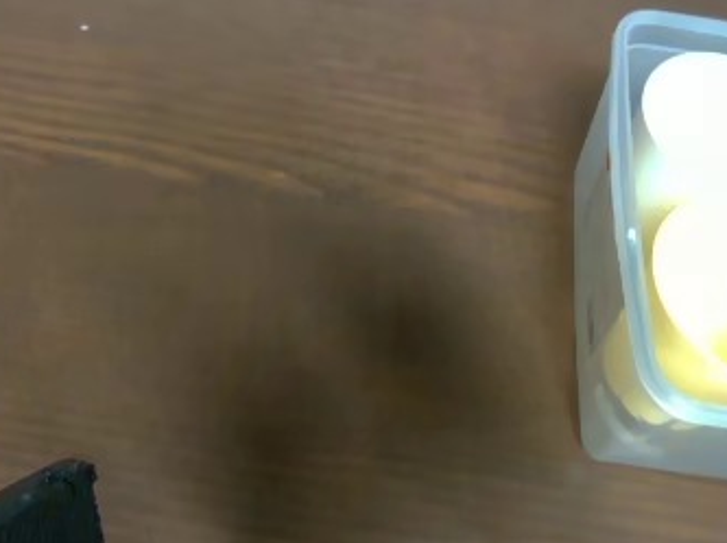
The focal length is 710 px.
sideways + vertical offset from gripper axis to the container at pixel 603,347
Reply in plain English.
In the gripper frame, pointing the fingers straight at the container at pixel 603,347 calls for a shift of 6.8 cm right and 8.5 cm down.
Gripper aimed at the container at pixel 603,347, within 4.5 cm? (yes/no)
no
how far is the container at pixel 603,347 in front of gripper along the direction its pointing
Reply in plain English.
Measured along the approach axis, the fingertips are short of the container at pixel 603,347 by 16.2 cm.
